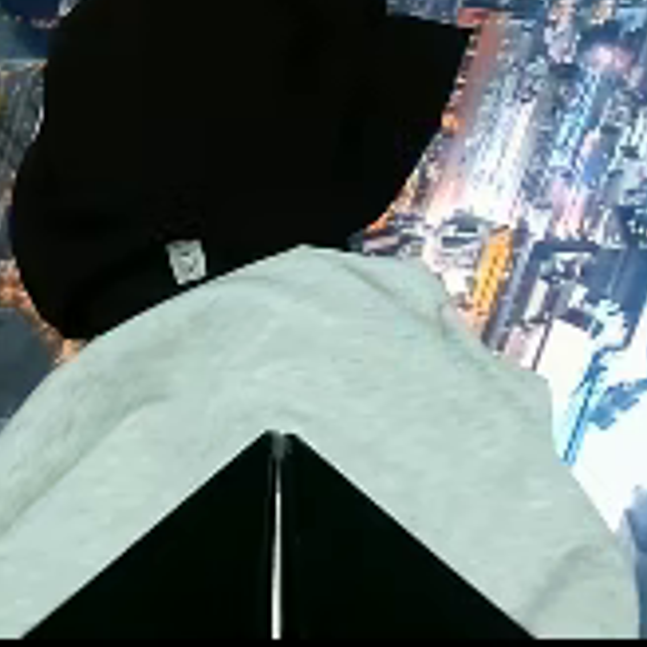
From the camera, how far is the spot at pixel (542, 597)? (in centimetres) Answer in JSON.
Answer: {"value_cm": 46.2}
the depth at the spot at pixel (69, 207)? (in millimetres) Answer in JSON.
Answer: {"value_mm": 707}
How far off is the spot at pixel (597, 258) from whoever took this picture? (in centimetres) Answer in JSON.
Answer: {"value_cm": 56.9}
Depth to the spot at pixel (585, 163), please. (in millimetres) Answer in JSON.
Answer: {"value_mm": 604}
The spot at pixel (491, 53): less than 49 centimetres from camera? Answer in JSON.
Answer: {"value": false}
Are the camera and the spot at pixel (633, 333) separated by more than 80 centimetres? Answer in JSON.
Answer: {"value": false}
